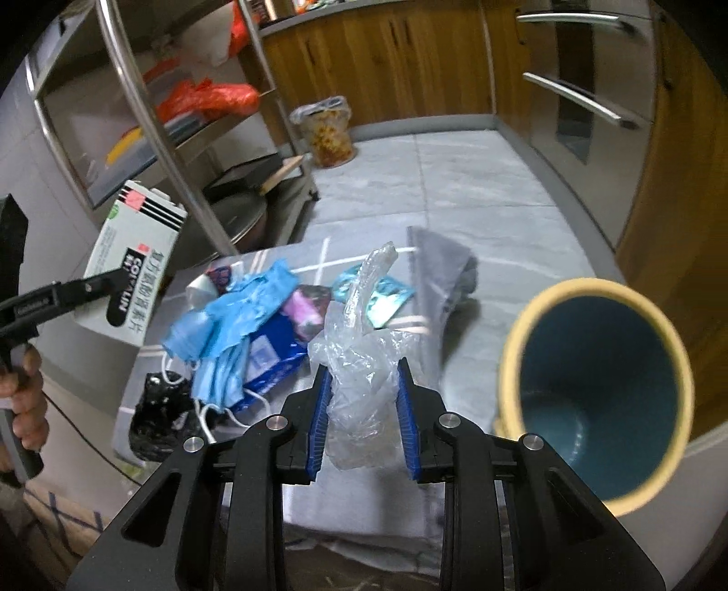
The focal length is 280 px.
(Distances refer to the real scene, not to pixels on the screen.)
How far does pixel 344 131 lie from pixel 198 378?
119.6 cm

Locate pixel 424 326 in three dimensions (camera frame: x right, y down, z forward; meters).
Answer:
(0.067, 0.029, 0.313)

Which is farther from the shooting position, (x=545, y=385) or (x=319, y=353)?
(x=545, y=385)

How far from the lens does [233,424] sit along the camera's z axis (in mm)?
280

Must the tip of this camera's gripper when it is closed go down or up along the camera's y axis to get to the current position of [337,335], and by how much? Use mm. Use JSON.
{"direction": "up", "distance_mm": 22}

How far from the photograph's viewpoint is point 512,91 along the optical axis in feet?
2.56

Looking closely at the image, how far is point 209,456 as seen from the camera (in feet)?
0.19

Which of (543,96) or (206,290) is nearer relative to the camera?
(206,290)

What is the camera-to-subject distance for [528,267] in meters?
0.61

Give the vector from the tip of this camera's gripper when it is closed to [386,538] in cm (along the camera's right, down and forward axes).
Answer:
(1.8, 17.9, 5.6)

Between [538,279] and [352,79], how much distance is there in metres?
1.23

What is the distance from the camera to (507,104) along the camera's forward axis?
2.923 ft

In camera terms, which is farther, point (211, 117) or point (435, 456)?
point (211, 117)

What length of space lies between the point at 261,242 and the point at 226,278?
33.9 cm

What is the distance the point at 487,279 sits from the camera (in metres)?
0.62

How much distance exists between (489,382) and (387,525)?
35.6 cm

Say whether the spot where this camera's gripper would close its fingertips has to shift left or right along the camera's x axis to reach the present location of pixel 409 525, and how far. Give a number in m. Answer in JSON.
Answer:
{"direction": "right", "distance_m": 0.038}

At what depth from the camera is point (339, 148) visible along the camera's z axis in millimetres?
1131

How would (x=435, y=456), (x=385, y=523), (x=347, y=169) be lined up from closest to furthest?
1. (x=435, y=456)
2. (x=385, y=523)
3. (x=347, y=169)

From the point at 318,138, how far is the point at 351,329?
1217mm

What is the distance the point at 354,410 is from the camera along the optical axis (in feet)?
0.35

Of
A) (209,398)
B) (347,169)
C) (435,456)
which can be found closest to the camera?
(435,456)

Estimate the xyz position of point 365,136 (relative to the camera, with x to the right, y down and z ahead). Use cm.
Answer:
(0.1, -87.4, 131.1)

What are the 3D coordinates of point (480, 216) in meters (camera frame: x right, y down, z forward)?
(0.345, -0.252, 0.759)

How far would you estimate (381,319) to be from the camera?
32.3 centimetres

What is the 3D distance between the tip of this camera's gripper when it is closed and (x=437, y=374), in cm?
18.0

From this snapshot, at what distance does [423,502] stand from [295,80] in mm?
1605
